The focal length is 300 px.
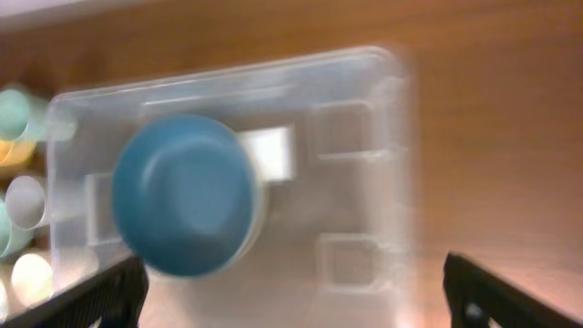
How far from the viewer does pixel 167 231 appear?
0.42 metres

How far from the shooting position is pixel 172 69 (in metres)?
0.47

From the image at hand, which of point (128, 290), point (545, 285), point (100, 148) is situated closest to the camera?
point (128, 290)

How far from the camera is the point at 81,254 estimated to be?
1.416 feet

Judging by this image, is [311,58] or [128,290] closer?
[128,290]

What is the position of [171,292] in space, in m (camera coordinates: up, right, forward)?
(-0.203, -0.183, 0.459)

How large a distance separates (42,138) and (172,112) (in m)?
0.25

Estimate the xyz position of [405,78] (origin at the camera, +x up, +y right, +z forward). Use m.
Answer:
(0.108, 0.150, 0.379)

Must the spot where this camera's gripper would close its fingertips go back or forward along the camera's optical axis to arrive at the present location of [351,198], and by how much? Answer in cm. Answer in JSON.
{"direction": "forward", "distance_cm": 29.6}

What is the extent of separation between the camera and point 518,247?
0.34m

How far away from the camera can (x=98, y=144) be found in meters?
0.43

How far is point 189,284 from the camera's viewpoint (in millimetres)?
452

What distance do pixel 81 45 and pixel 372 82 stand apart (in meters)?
0.51

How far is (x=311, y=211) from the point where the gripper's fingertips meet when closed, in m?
0.31

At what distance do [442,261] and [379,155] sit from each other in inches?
5.95

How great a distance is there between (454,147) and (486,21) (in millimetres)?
158

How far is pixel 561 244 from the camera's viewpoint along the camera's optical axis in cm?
33.0

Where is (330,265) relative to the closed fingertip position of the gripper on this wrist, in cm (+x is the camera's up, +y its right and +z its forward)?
(-10.3, 5.6, 30.1)

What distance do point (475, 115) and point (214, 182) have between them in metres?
0.35

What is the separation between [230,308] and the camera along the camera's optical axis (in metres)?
0.43

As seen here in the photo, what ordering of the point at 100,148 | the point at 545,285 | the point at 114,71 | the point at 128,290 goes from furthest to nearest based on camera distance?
the point at 114,71
the point at 100,148
the point at 545,285
the point at 128,290

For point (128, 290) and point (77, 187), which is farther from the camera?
point (77, 187)

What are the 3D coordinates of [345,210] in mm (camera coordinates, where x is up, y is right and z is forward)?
(-63, 75, 392)

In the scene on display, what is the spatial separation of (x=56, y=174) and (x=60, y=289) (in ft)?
0.56

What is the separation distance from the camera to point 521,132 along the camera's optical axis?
1.123 feet

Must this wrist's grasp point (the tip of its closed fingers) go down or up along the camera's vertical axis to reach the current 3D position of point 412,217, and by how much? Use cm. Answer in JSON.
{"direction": "down", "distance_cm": 3.4}

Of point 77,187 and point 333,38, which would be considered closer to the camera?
point 333,38
